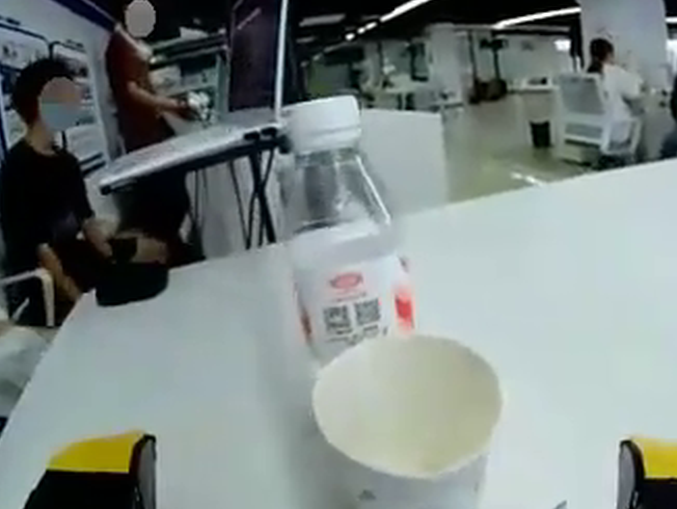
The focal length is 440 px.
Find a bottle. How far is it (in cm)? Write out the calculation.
Pixel: (349, 269)
Edges: (292, 235), (388, 216)
Size in pixels = √((388 - 292)² + (235 - 216)²) = 98 px
Physical size ≈ 4.2 cm
Distance from the camera = focal length × physical size / size in pixels = 440 × 4.2 / 98 = 18.9 cm
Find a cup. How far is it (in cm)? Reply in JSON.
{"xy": [405, 408], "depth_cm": 14.9}
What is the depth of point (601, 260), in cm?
39.4
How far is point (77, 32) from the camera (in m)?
2.935
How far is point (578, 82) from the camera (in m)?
2.730
